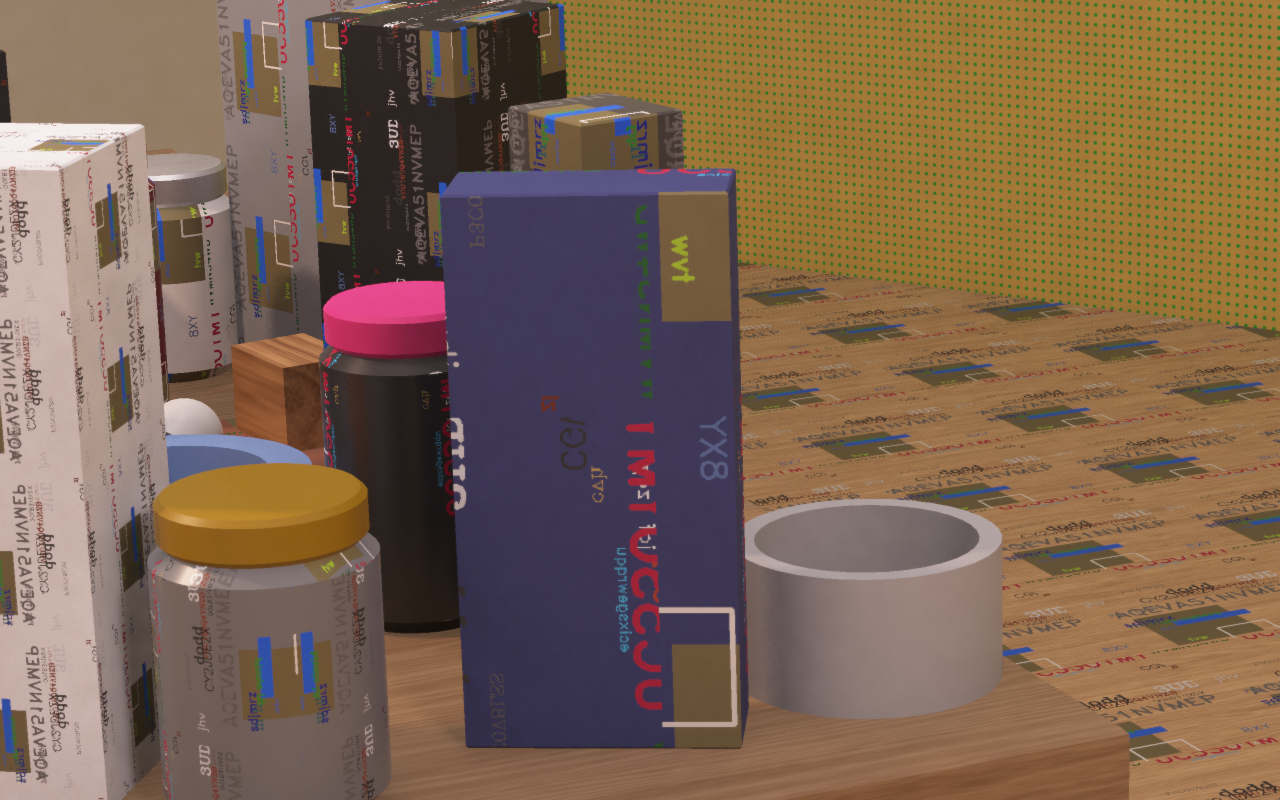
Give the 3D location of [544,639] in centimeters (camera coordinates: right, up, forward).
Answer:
(-3.1, -7.7, 108.7)

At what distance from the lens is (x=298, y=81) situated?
1507 mm

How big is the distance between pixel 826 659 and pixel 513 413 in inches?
5.37

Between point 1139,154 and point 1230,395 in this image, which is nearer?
point 1230,395

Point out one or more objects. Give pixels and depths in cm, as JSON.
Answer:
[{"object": "block", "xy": [279, 390], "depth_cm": 143.6}]

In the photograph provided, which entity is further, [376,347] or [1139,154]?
[1139,154]

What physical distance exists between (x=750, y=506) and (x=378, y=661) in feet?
1.103

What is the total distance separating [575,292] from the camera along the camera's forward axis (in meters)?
1.056

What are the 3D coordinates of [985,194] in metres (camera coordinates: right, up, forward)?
(0.496, 0.295, 4.877)

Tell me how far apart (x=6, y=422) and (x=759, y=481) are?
301.8 centimetres

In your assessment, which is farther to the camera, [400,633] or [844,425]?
[844,425]

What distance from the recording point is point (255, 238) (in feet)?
5.097

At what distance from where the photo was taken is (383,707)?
104.6cm

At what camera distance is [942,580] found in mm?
1108

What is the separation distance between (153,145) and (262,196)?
124.29 inches

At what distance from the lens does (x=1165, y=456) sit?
407.3 centimetres

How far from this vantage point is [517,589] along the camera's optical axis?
3.554 ft

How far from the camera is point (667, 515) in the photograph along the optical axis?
1072 millimetres
